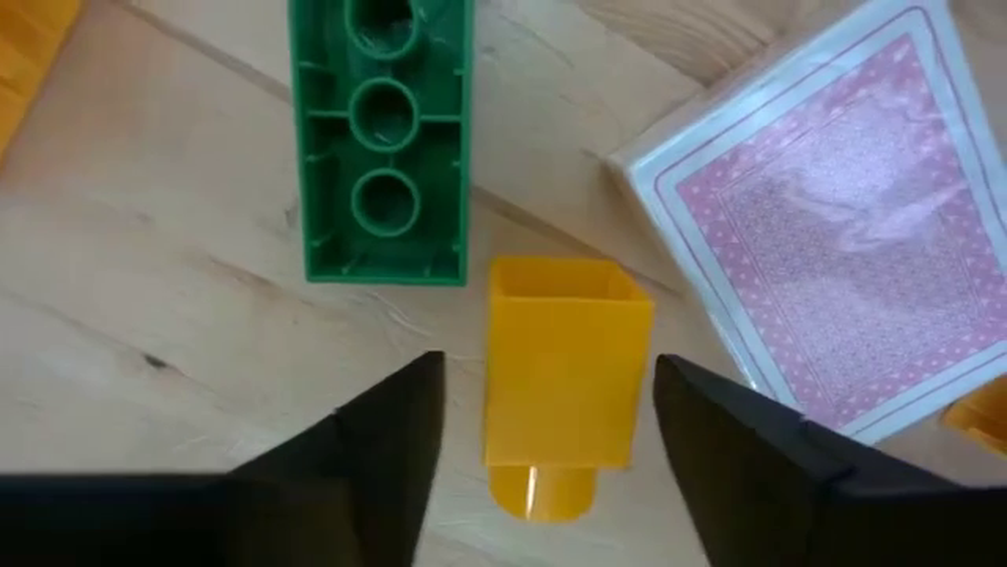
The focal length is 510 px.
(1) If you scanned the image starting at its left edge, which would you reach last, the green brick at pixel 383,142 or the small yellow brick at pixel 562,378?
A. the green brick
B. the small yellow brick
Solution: B
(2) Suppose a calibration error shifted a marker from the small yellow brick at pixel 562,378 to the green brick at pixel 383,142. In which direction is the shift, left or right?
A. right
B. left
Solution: B
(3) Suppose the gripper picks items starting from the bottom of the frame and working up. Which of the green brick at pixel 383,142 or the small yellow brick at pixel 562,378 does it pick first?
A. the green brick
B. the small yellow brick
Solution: B
